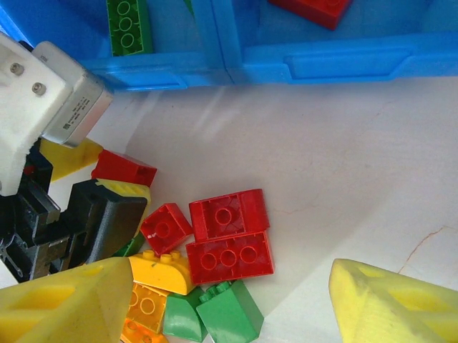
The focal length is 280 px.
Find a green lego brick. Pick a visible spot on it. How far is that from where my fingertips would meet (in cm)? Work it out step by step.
Where the fingertips would meet: pixel (231, 271), depth ≈ 9.4 cm
Green lego brick: pixel (231, 316), depth ≈ 19.9 cm
Forward = object depth - fingertip depth = 19.9 - 9.4 = 10.5 cm
Right of the fingertips ≈ 0.1 cm
Down from the fingertips ≈ 6.9 cm
Distance = √(forward² + right² + down²) = √(10.5² + 0.1² + 6.9²) = 12.6 cm
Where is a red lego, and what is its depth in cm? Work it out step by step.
Pixel: (166, 229)
Opposite edges: (148, 241), (183, 216)
Apparent span = √((183 - 148)² + (241 - 216)²) = 43 px
Real span ≈ 3.4 cm
Depth = focal length × real span / apparent span = 280 × 3.4 / 43 = 22.1 cm
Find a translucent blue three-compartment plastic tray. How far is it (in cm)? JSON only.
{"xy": [234, 41], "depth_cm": 17.4}
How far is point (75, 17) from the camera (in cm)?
24.1
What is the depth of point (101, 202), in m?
0.170
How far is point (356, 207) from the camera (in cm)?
21.4
